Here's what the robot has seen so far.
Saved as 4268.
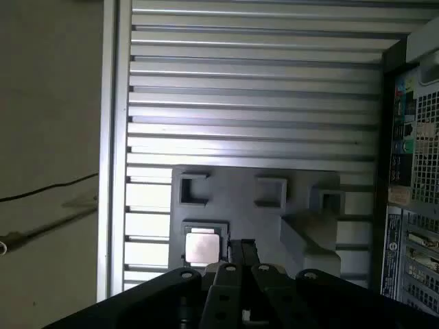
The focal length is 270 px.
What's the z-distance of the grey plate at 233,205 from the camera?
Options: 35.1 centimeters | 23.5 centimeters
35.1 centimeters
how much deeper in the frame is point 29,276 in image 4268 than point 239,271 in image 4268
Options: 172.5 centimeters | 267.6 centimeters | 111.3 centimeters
111.3 centimeters
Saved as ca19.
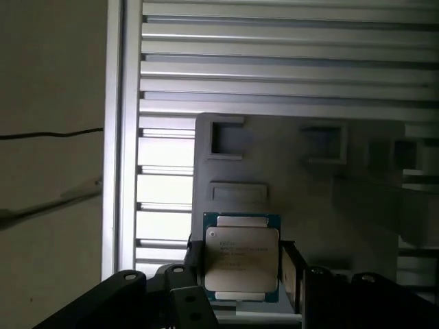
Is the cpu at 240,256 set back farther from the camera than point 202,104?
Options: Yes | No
No
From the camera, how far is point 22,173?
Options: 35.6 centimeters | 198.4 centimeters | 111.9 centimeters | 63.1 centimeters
111.9 centimeters
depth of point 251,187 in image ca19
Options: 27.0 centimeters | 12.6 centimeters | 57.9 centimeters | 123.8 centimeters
27.0 centimeters
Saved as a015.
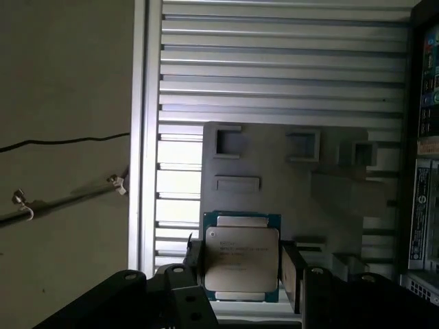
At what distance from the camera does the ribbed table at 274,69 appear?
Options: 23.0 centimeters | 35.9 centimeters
35.9 centimeters
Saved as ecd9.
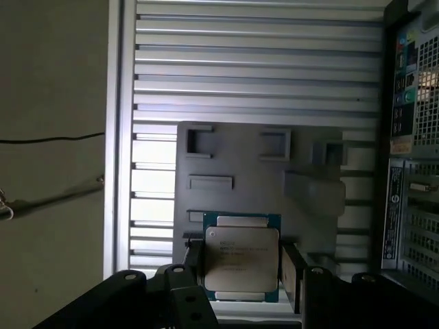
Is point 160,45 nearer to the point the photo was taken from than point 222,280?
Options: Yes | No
No
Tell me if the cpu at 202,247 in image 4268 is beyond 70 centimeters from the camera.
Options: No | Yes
No
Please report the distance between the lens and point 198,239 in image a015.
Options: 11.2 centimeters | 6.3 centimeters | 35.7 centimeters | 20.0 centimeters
35.7 centimeters
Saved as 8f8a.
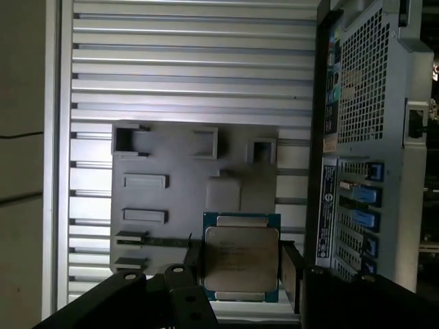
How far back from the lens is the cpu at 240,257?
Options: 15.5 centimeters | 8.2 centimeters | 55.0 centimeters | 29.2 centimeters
15.5 centimeters
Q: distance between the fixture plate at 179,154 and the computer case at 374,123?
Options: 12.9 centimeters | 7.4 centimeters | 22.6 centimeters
22.6 centimeters
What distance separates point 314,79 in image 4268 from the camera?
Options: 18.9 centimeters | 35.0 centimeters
35.0 centimeters
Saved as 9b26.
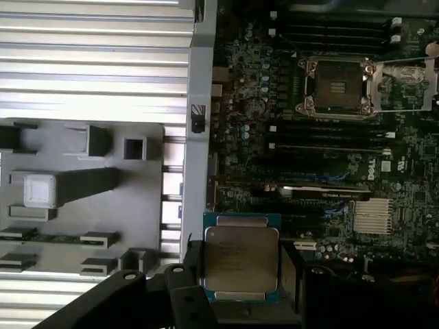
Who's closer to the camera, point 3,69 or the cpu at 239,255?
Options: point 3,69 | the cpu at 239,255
the cpu at 239,255
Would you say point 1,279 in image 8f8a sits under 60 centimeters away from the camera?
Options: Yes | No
No
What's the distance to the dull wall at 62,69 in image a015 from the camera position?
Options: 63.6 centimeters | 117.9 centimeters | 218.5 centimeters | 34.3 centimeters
117.9 centimeters
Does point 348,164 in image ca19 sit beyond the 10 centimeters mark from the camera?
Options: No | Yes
Yes
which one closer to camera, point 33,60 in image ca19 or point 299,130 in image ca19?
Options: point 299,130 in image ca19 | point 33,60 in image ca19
point 299,130 in image ca19
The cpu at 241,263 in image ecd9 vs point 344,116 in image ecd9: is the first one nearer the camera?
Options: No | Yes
Yes
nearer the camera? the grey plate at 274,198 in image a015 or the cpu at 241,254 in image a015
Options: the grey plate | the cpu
the cpu
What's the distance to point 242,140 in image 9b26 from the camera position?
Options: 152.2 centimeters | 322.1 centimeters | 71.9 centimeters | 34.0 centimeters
34.0 centimeters
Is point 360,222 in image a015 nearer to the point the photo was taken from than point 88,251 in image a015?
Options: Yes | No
Yes
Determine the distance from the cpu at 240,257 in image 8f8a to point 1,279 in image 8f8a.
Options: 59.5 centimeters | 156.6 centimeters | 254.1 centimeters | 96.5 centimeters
156.6 centimeters
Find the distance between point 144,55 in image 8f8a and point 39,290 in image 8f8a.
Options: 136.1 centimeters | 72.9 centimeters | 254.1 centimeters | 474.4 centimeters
136.1 centimeters
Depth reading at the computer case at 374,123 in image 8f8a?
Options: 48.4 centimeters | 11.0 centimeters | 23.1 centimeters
23.1 centimeters
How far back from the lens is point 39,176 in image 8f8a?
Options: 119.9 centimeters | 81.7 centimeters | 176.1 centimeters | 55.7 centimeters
119.9 centimeters
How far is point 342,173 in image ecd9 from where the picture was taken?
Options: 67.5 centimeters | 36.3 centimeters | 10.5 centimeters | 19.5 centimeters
36.3 centimeters
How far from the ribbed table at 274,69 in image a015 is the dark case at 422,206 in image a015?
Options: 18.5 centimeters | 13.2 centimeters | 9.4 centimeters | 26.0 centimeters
26.0 centimeters
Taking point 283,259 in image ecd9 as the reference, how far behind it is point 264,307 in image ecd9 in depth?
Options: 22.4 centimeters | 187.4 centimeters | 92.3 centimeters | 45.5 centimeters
22.4 centimeters
